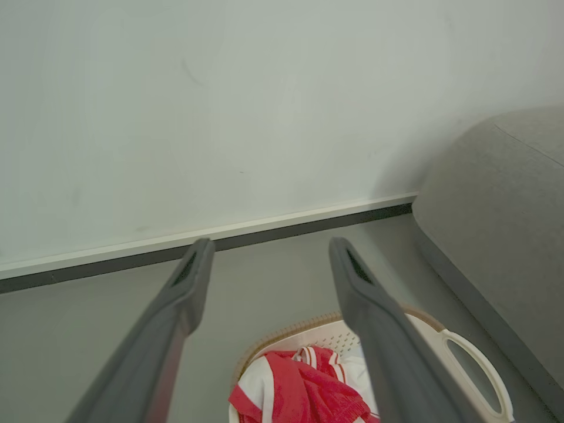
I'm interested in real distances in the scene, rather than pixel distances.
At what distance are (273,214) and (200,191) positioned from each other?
0.18 meters

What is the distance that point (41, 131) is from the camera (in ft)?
1.22

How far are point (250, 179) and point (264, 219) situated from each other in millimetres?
117

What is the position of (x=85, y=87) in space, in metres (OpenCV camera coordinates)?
(-0.258, -0.164, 0.359)

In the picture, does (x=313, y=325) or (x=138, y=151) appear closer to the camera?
(x=313, y=325)

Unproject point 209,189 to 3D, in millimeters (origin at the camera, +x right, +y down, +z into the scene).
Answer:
(-137, -42, 536)

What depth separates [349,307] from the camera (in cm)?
8.5

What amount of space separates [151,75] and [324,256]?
1.612ft

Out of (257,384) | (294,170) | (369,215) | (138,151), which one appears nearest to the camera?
(257,384)

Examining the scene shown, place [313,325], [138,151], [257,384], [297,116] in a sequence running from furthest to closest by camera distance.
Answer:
1. [297,116]
2. [138,151]
3. [313,325]
4. [257,384]

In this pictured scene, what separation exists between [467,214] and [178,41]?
0.52 m

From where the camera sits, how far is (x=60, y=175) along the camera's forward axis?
417 mm

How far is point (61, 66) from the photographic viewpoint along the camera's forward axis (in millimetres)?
336

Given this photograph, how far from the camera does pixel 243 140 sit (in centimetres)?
49.6

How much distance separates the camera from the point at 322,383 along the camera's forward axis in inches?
13.22

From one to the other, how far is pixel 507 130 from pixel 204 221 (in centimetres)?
55.0

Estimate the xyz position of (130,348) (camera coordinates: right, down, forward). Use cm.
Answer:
(-3.5, 3.1, 6.2)

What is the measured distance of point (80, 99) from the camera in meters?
0.37

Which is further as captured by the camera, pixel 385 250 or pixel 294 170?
pixel 385 250

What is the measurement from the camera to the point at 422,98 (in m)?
0.58

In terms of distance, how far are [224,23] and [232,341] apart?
0.49 meters

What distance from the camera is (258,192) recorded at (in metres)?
0.59
